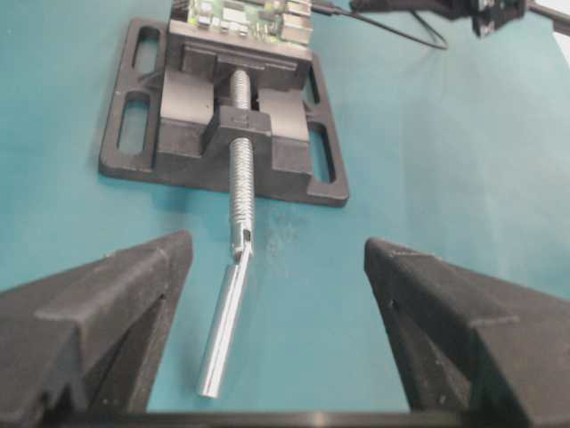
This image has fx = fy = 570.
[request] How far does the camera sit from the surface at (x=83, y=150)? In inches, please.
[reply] The surface at (x=83, y=150) has a depth from the camera of 15.0 inches.
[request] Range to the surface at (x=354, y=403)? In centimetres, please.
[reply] The distance between the lens and the surface at (x=354, y=403) is 30.9 centimetres.
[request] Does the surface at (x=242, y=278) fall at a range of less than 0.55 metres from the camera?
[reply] Yes.
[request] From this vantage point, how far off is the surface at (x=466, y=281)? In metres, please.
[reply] The range from the camera to the surface at (x=466, y=281) is 0.116 metres.
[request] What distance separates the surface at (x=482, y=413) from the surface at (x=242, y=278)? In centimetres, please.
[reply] The Euclidean distance from the surface at (x=482, y=413) to the surface at (x=242, y=278) measures 19.0 centimetres.
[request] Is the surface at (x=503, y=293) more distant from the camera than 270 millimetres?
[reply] No.
